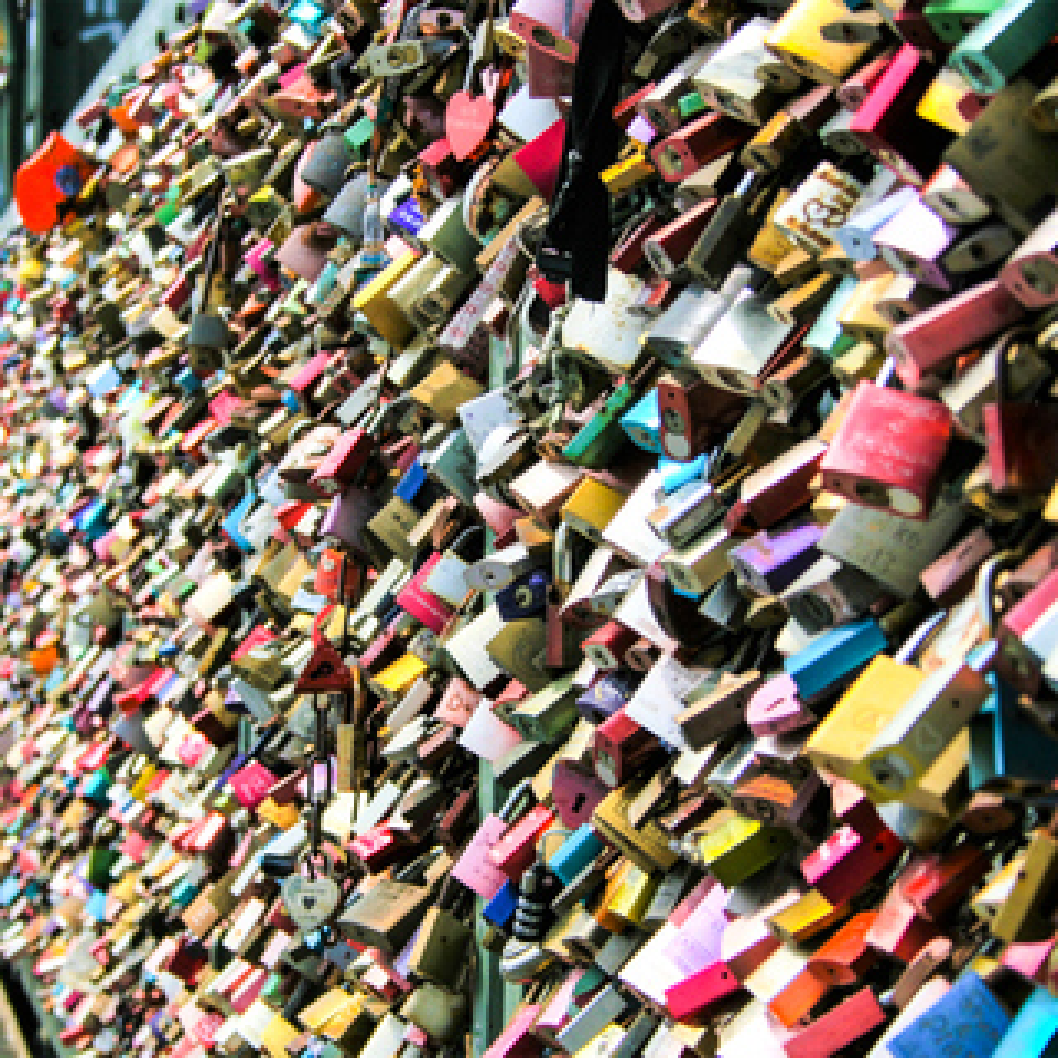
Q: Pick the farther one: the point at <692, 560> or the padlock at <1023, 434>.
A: The point at <692, 560>.
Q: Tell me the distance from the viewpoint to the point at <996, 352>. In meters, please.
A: 1.101 meters.
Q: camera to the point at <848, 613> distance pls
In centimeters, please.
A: 121.2 centimeters.
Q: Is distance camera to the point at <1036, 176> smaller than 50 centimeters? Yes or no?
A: No.
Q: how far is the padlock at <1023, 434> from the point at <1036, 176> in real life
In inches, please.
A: 3.9 inches.
